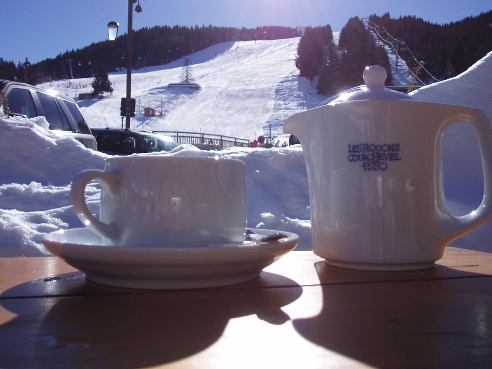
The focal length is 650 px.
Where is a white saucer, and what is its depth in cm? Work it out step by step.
Pixel: (166, 261)
Opposite edges: (44, 245), (294, 247)
Size in the image = √((294 − 44)² + (247 − 245)²) = 250 px
Actual size ≈ 14.9 cm
Distance = focal length × actual size ÷ size in the image = 650 × 14.9 ÷ 250 = 38.7 cm
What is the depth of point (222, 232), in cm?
39.7
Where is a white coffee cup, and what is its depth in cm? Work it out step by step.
Pixel: (165, 201)
Opposite edges: (72, 201), (245, 201)
Size in the image = 245 − 72 = 173 px
Actual size ≈ 10.5 cm
Distance = focal length × actual size ÷ size in the image = 650 × 10.5 ÷ 173 = 39.5 cm
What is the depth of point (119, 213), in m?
0.398
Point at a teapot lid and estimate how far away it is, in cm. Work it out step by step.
Pixel: (372, 88)
Opposite edges: (329, 104), (413, 98)
Size in the image = √((413 − 329)² + (104 − 98)²) = 84 px
Actual size ≈ 5.5 cm
Distance = focal length × actual size ÷ size in the image = 650 × 5.5 ÷ 84 = 42.6 cm
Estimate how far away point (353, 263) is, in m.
0.413
